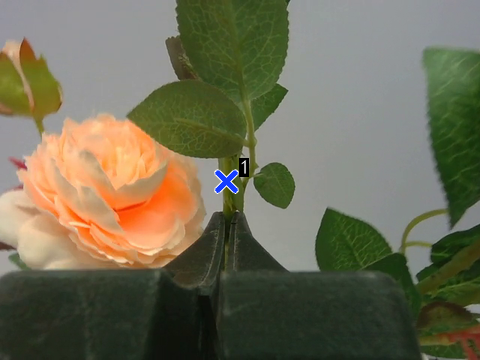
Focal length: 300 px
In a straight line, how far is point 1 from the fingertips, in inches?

1.0 inches

